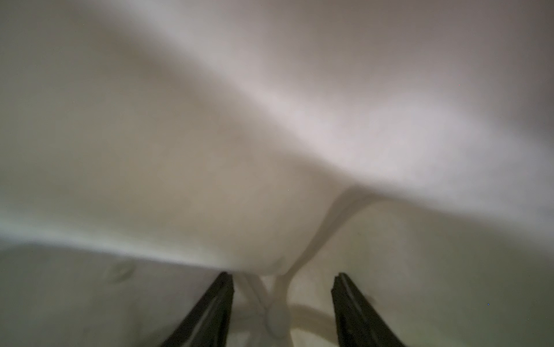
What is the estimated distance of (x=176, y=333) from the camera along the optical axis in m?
0.062

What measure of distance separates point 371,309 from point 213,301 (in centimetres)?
5.7

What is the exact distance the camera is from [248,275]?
0.109 meters

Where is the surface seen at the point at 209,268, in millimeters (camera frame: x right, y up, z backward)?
(-38, -49, -106)

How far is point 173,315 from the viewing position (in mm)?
97

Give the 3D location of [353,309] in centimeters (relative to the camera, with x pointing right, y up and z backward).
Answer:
(2.6, -4.5, -6.9)

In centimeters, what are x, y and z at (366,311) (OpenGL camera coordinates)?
(2.9, -4.3, -6.5)

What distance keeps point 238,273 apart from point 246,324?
0.023 metres

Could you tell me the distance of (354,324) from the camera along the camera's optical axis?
0.067 m

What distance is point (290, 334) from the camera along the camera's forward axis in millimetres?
101

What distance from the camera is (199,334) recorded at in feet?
0.199

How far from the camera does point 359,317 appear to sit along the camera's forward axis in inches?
2.57

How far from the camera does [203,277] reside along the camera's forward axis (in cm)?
10.5

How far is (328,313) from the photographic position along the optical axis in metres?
0.070
